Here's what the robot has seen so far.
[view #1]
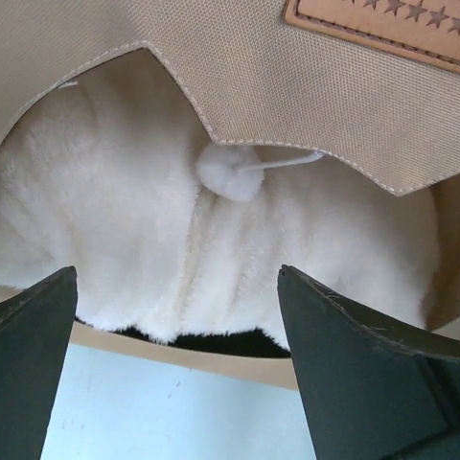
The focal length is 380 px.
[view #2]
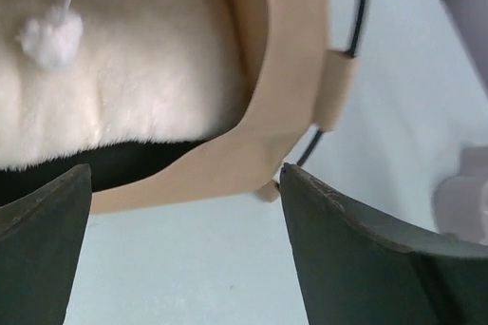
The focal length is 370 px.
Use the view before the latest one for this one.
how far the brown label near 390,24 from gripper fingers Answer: ~4 inches
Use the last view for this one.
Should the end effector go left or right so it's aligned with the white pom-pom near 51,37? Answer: Left
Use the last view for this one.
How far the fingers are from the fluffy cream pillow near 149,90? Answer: ~6 inches
